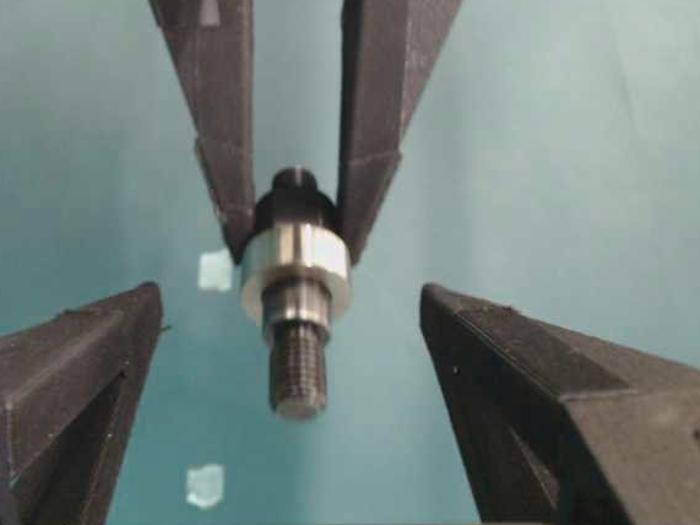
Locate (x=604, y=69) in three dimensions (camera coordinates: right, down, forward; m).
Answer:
(0.117, -0.089, 0.361)

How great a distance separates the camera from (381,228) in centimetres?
29.8

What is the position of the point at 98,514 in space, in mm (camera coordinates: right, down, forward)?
(-40, 40, 122)

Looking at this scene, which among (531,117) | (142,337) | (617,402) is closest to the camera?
(617,402)

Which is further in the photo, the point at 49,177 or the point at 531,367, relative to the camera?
the point at 49,177

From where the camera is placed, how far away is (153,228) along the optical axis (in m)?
0.282

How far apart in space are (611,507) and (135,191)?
245 mm

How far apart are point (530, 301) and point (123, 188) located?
15.7 centimetres

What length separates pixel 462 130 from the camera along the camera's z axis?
0.329 meters

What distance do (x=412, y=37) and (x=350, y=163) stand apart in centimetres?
2.7

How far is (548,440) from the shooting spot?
3.47 inches

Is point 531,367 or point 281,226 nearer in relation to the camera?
point 531,367

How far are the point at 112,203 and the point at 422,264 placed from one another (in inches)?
4.61

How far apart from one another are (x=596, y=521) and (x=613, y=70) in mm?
323

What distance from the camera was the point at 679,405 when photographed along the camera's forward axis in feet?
0.270

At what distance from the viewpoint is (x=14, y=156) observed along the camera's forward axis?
288 mm

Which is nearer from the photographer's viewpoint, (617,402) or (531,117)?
(617,402)

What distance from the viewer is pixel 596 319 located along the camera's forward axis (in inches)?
11.57

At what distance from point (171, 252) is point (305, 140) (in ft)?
0.242

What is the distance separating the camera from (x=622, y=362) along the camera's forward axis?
0.313 feet

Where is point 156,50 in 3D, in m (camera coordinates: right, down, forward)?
(-0.081, -0.089, 0.324)

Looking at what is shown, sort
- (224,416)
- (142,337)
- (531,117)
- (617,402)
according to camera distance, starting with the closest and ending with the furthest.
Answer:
(617,402), (142,337), (224,416), (531,117)

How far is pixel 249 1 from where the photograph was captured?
14.0 centimetres
